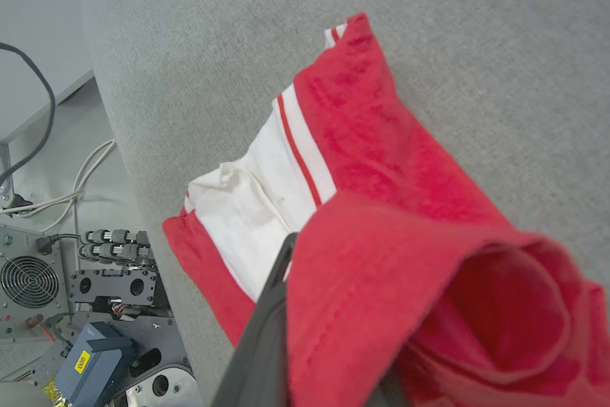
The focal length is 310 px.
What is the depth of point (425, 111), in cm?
16.8
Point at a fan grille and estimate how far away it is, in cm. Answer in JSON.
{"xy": [29, 280], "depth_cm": 59.9}
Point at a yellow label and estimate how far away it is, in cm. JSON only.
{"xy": [82, 361], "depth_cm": 42.3}
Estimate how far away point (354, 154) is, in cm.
15.3
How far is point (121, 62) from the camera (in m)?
0.281
